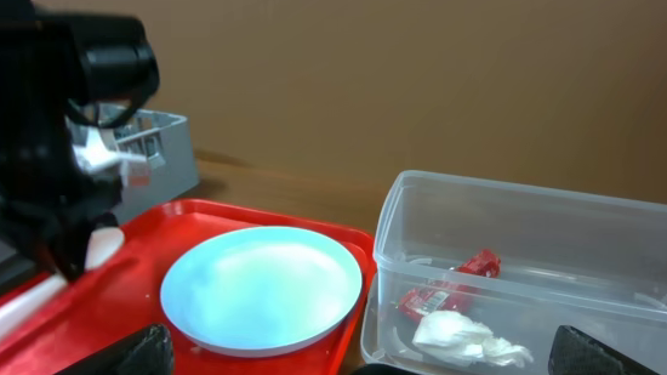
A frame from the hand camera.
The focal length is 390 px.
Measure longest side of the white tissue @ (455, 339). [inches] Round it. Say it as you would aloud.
three inches
